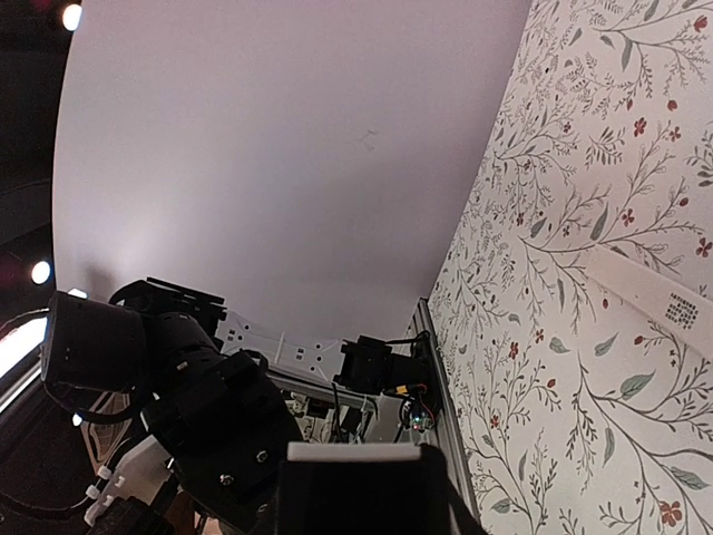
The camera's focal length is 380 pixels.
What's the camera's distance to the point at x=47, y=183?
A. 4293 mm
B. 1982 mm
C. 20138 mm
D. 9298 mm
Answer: B
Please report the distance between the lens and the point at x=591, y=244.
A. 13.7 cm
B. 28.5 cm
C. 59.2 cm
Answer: B
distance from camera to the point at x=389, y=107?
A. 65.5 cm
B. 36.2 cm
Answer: A
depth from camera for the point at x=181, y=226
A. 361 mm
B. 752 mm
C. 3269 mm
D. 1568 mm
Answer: B
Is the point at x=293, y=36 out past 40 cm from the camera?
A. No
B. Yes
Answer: B
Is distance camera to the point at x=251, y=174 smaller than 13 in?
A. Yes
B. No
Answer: B
